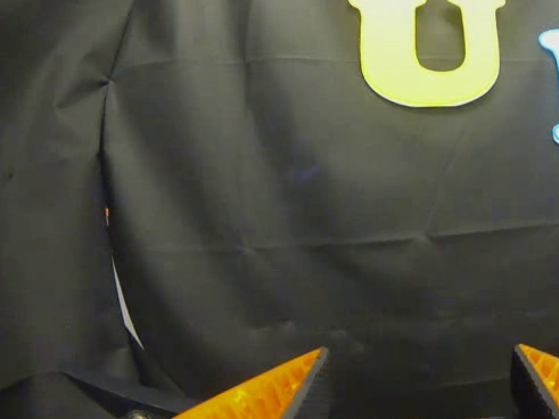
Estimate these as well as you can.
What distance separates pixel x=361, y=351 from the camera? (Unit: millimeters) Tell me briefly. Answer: 679 millimeters.
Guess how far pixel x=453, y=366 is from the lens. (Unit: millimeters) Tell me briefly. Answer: Close to 645 millimeters.
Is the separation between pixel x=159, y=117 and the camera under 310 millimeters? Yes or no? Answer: No
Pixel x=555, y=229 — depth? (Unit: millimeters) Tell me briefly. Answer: 569 millimeters from the camera.
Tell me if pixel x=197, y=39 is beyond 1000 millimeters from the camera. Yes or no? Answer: No
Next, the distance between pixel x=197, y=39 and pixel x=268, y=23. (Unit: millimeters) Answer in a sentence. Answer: I get 145 millimeters.
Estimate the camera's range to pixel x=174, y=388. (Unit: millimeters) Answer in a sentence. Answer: The camera is 719 millimeters from pixel x=174, y=388.
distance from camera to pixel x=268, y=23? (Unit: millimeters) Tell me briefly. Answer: Somewhere near 664 millimeters.
